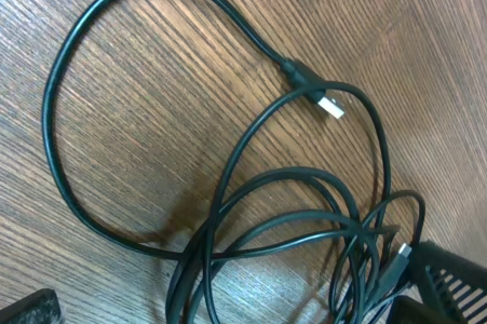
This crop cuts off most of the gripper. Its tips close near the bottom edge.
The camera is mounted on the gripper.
**Question:** gripper to the plug at pixel x=300, y=77: go left or go right?
**Answer:** Right

**Question:** how far is the plug at pixel x=300, y=77 in front of gripper along the direction its pointing
**Answer:** 8.3 cm

